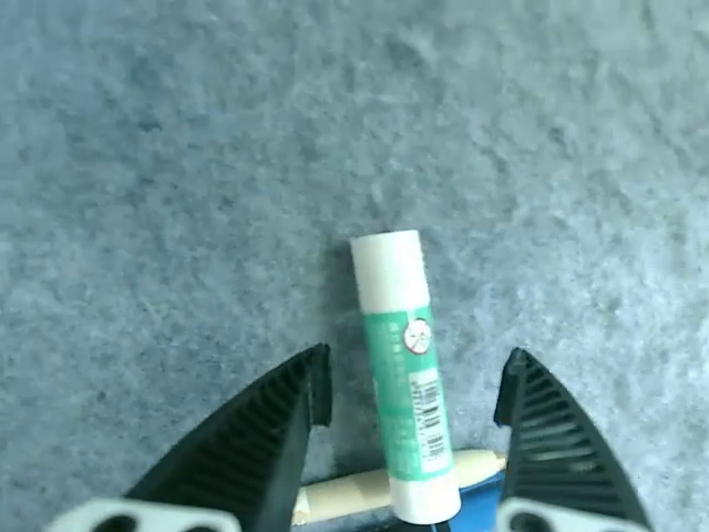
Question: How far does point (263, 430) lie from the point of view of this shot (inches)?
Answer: ~3.8in.

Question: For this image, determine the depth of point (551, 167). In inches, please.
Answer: ~6.2in.

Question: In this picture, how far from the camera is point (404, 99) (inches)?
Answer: ~5.8in.

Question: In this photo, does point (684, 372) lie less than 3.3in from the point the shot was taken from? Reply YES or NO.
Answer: NO.

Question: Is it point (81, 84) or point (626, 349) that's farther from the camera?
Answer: Point (626, 349).

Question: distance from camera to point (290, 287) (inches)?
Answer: ~5.9in.

